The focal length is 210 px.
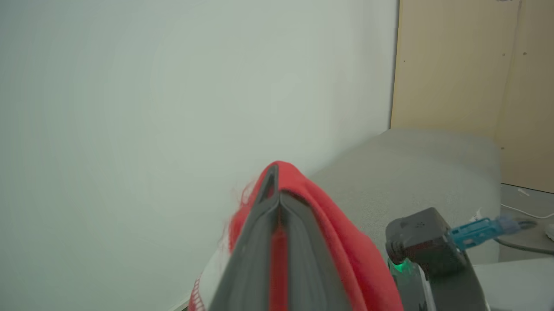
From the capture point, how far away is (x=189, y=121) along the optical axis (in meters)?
0.492

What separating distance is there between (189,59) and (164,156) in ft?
0.727

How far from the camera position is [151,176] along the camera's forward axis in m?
0.463

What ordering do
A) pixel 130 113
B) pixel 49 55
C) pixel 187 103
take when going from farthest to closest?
pixel 187 103 > pixel 130 113 > pixel 49 55

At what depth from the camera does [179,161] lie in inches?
19.53

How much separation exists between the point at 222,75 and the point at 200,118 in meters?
0.117

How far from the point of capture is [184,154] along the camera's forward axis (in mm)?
500

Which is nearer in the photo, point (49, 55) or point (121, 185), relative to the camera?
point (49, 55)

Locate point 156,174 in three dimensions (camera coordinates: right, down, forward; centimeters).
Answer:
(-27.1, 2.2, 46.9)

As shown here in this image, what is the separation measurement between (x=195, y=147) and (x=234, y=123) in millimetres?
120

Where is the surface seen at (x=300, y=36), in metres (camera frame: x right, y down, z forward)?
(0.068, -0.399, 0.657)

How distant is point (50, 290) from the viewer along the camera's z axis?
37.4 centimetres

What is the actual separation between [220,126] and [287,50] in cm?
31.3

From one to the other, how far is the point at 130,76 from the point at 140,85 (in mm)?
22

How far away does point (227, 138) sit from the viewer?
56.3 centimetres

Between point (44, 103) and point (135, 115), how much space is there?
0.135m

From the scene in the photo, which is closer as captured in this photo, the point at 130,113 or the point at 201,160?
the point at 130,113

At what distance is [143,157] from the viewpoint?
44.4 cm

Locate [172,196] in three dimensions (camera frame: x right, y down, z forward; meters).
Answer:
(-0.252, 0.077, 0.501)

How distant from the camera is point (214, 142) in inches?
21.32

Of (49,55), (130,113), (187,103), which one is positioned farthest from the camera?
(187,103)

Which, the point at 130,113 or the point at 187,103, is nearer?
the point at 130,113

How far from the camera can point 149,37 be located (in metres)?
0.400
